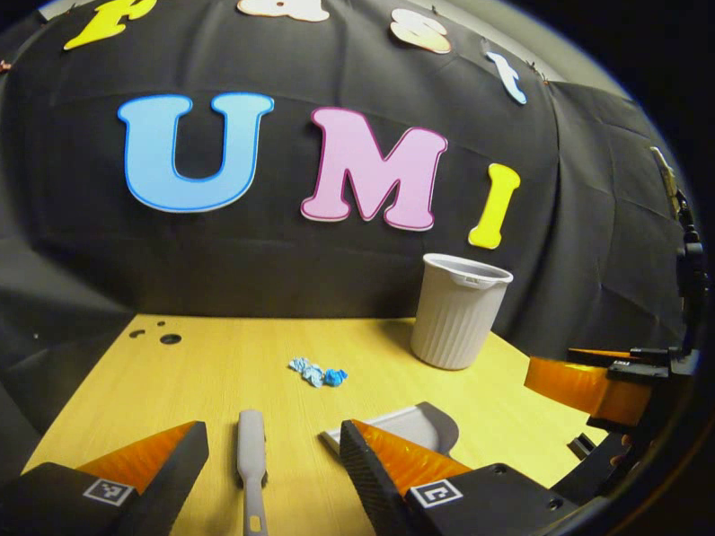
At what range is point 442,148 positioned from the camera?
26.32 inches

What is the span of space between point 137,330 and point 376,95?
867 millimetres

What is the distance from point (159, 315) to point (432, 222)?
0.788m

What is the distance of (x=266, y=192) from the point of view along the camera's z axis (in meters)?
0.575

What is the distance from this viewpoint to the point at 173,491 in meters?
0.070

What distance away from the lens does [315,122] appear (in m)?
0.543

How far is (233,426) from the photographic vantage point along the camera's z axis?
344 mm

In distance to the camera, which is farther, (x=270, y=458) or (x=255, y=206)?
(x=255, y=206)

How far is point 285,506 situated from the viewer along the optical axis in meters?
0.223

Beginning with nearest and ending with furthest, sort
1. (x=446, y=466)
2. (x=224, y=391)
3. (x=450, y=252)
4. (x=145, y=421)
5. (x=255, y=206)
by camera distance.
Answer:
(x=446, y=466) → (x=145, y=421) → (x=224, y=391) → (x=255, y=206) → (x=450, y=252)

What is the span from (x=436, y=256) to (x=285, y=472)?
0.640 meters

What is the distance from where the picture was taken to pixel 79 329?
1.492 ft

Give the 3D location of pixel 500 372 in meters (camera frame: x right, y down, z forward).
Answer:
(0.369, 0.264, 0.602)

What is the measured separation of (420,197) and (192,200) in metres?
0.533

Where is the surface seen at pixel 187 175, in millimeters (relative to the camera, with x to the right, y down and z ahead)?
(-328, -227, 483)

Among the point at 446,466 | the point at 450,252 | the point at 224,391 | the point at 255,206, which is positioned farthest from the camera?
the point at 450,252

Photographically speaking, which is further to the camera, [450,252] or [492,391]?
[450,252]

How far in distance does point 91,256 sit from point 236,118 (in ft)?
1.620

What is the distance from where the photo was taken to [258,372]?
0.500 metres

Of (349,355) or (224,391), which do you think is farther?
(349,355)

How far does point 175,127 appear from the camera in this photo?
1.425 feet

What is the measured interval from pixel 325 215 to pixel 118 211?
47.2 cm

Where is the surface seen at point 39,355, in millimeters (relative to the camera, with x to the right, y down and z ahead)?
(-752, 228, 334)
